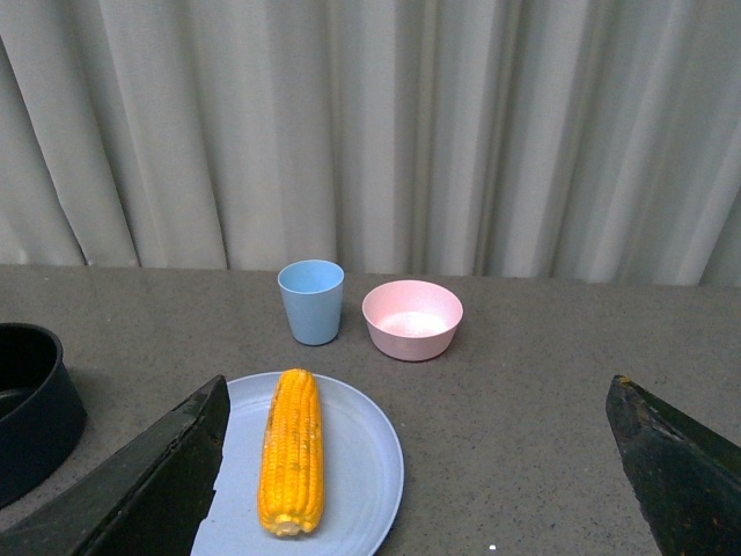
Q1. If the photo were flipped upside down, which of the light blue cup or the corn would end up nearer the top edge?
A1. The corn

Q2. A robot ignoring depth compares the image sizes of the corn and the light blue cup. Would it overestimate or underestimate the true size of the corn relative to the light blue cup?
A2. Overestimate

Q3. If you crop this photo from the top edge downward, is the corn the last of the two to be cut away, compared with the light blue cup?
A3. Yes

